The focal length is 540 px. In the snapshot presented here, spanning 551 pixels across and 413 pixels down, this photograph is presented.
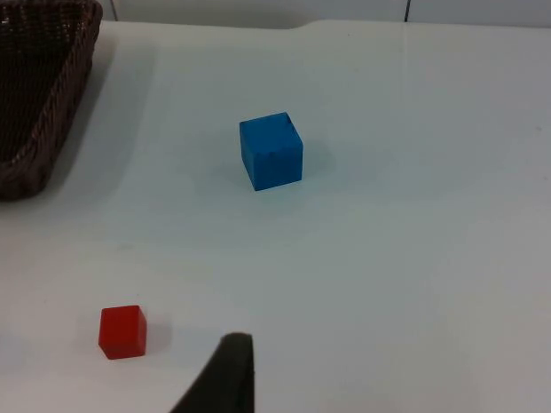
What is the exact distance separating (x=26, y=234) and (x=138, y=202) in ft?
0.34

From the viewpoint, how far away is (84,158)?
568mm

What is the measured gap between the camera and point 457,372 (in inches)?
15.79

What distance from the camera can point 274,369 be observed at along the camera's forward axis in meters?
0.41

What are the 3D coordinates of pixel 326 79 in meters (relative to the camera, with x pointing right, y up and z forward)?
(0.061, 0.151, 0.652)

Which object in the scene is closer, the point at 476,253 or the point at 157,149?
the point at 476,253

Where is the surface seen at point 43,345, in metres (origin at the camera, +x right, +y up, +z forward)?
(-0.182, -0.109, 0.425)

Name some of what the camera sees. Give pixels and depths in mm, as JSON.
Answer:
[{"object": "red cube", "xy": [122, 331], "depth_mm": 397}, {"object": "big blue cube", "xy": [270, 151], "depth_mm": 496}, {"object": "basket", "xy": [33, 94], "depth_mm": 631}]

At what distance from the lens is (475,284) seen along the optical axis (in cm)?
45.3

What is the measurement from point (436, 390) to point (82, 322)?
27.9cm

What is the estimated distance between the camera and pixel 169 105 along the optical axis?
2.049 ft

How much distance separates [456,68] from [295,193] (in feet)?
0.92

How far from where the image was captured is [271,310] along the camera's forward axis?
441 millimetres

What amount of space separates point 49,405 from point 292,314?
0.630 feet

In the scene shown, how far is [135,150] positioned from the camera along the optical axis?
0.57 meters

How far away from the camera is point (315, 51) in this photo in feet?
2.27

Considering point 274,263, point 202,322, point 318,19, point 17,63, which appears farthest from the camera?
point 318,19

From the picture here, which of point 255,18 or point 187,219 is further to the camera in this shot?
point 255,18
